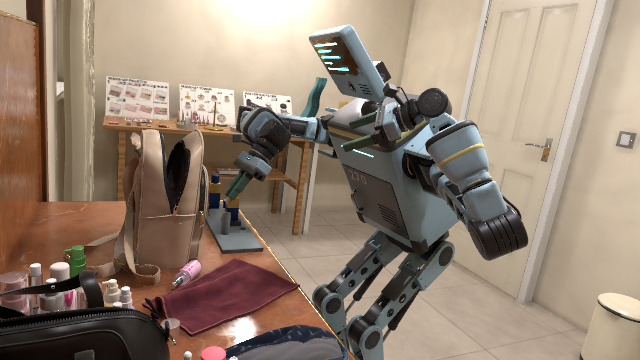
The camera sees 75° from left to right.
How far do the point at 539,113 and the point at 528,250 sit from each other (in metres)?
0.881

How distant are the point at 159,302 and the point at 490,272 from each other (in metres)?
2.706

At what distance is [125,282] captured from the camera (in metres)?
0.875

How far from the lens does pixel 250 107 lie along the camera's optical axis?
56.50 inches

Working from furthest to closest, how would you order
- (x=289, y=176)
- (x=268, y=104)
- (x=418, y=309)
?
(x=289, y=176), (x=268, y=104), (x=418, y=309)

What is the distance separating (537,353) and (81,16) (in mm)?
2652

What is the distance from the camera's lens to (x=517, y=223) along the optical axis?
842 mm

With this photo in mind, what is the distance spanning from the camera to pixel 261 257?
1.080 metres

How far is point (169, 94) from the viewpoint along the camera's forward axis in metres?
3.254

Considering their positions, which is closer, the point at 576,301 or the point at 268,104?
the point at 576,301

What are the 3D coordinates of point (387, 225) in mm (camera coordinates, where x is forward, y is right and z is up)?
(1459, 235, -158)

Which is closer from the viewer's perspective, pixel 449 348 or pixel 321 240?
pixel 449 348

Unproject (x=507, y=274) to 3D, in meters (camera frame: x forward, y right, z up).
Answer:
(2.853, 1.276, -0.643)

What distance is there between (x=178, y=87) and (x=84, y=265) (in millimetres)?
2826

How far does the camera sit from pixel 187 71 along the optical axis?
326.5 cm

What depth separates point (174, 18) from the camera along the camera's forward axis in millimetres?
3128

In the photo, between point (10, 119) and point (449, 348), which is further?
point (449, 348)

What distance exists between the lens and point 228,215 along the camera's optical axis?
1.148 metres

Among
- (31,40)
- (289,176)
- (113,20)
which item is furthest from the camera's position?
(289,176)

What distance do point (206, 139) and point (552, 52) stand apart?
2572mm

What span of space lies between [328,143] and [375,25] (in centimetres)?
264.6

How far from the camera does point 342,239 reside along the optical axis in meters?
3.438

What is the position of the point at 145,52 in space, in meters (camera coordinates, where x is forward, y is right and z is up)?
(3.107, -1.293, 0.945)
